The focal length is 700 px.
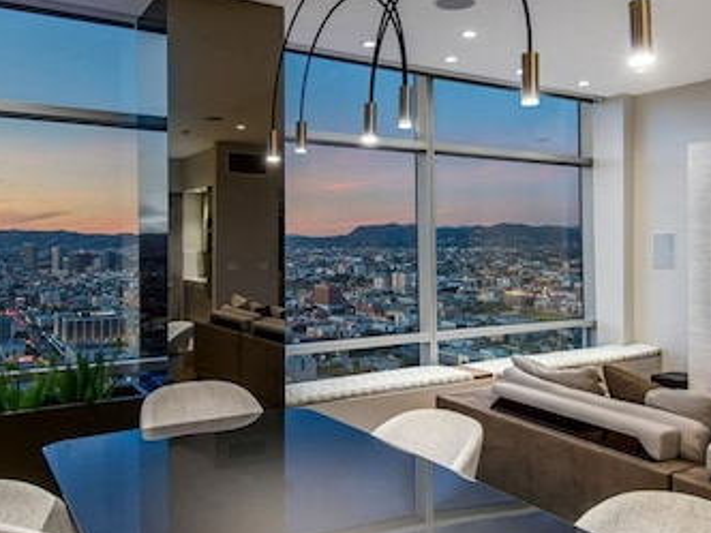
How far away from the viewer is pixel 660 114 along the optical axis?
661 centimetres

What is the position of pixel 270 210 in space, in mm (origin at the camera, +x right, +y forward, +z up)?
(-505, 4205, 337)

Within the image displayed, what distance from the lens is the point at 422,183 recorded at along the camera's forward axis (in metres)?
6.10

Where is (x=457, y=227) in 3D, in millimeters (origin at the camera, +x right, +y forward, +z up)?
(923, 6312, 353)

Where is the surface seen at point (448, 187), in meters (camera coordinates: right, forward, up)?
(0.84, 6.24, 0.71)

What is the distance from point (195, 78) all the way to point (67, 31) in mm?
1083

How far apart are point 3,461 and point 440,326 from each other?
365 cm

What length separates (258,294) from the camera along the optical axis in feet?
13.7

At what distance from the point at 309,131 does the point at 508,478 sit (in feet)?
10.3

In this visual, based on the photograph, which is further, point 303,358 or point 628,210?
point 628,210

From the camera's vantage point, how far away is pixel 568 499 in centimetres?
301

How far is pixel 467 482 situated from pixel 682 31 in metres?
3.91

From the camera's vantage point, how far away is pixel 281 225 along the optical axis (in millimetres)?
4242

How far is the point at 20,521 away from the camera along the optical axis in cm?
200

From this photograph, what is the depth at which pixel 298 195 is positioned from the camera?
548 centimetres

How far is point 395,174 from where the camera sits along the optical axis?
19.7ft

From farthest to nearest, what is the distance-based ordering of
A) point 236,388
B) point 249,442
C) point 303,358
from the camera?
point 303,358
point 236,388
point 249,442

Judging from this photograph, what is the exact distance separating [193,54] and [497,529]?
317 cm

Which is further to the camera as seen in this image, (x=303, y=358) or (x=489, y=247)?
(x=489, y=247)

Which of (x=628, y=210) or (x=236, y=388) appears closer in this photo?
(x=236, y=388)

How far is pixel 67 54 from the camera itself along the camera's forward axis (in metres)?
4.41

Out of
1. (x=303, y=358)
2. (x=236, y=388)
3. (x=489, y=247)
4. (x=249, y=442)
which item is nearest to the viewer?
(x=249, y=442)

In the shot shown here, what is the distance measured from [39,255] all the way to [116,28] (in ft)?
5.02
